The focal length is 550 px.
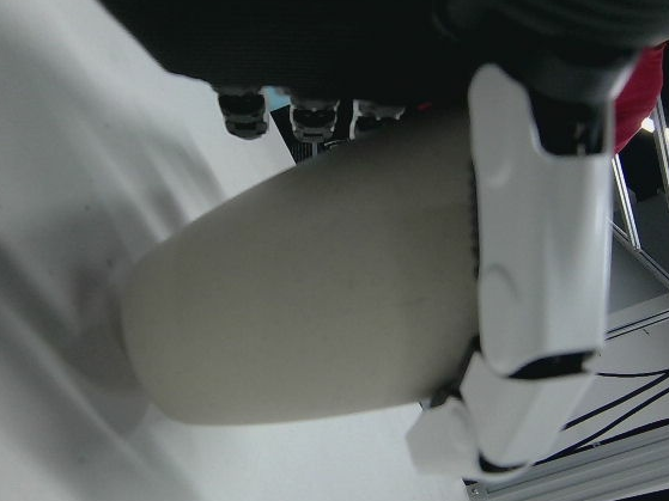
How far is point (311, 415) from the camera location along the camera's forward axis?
4.93 inches

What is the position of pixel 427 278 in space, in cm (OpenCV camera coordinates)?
(1.7, 0.5, 10.2)

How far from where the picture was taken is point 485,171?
0.081 meters

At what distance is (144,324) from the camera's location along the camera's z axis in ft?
0.453

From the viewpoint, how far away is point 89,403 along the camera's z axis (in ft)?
0.479

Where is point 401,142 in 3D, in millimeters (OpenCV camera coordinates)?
(13, -21, 108)

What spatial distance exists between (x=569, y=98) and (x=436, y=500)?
54.8 centimetres

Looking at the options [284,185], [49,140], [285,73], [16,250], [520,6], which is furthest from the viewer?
[49,140]

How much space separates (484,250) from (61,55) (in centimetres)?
18.3

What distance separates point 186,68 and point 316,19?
0.026 meters

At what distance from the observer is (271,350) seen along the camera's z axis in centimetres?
11.6

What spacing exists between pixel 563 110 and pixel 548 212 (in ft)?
0.044

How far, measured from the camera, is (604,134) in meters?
0.074

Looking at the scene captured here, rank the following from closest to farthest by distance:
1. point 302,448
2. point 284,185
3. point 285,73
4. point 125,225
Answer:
point 285,73 → point 284,185 → point 125,225 → point 302,448

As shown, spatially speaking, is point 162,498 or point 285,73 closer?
point 285,73

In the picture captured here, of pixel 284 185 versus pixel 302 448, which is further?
pixel 302 448

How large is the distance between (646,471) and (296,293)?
0.761 meters

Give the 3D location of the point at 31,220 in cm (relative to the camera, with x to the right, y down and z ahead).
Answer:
(-8.4, -0.8, 15.2)

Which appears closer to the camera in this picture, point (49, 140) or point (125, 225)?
point (49, 140)

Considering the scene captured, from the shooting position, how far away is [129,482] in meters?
0.150

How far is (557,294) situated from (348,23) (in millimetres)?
49

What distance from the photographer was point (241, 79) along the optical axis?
0.094 meters

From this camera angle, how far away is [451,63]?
0.296 ft
